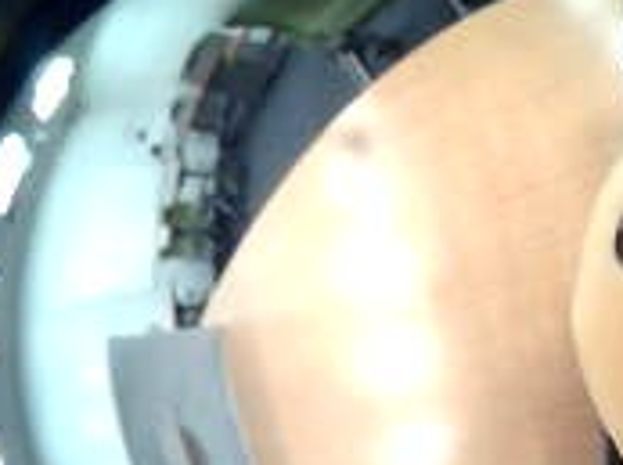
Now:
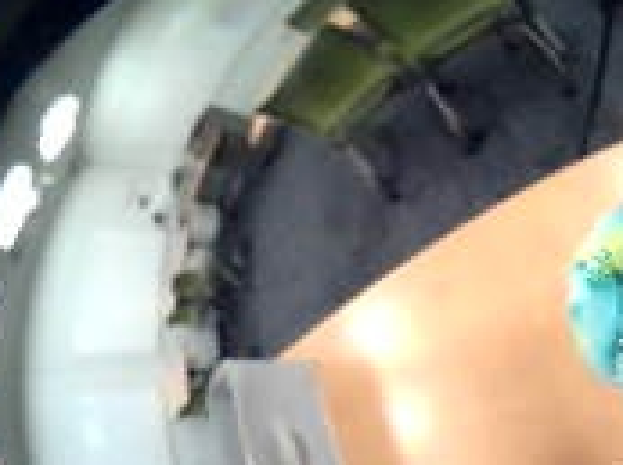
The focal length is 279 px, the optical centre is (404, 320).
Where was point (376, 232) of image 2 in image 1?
hidden
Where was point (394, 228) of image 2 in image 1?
hidden
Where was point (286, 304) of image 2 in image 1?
hidden
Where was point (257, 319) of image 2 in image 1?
hidden
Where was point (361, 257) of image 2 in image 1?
hidden
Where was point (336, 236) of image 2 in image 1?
hidden
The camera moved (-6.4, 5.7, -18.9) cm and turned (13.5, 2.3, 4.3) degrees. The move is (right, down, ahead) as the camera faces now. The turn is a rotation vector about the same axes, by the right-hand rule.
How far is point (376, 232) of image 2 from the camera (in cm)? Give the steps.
Match in image 1: hidden, so can't triangulate
Depth by eye ≈ 142.2 cm
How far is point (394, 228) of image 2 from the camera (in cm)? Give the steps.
Match in image 1: hidden, so can't triangulate
Depth by eye ≈ 134.5 cm
